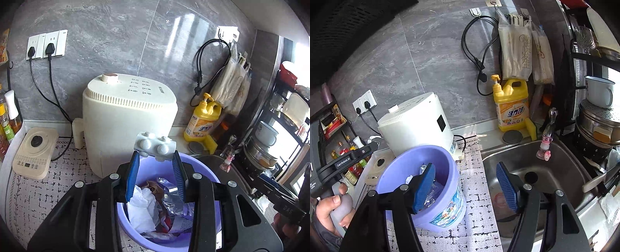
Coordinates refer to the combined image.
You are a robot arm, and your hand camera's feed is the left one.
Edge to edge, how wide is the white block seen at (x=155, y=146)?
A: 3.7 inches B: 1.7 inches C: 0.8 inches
C

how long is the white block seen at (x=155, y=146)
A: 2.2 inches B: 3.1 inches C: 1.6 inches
C

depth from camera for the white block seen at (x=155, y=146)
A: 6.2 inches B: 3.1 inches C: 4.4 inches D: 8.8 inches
C

